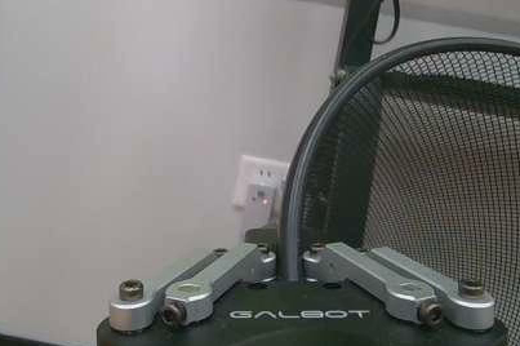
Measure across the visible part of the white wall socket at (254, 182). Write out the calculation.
Physical size ~ 6.4 cm
Opposite edges: (236, 179), (276, 187)
Size in pixels = sqrt((276 - 236)**2 + (187 - 179)**2) = 41 px
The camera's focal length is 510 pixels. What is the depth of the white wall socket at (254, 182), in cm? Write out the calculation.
Distance = focal length * physical size / size in pixels = 510 * 6.4 / 41 = 79.6 cm
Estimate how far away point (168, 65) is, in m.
0.81
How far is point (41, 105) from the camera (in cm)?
82.3
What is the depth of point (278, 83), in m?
0.80
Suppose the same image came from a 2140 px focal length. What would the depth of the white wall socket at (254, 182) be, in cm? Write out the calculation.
Distance = focal length * physical size / size in pixels = 2140 * 6.4 / 41 = 334.0 cm
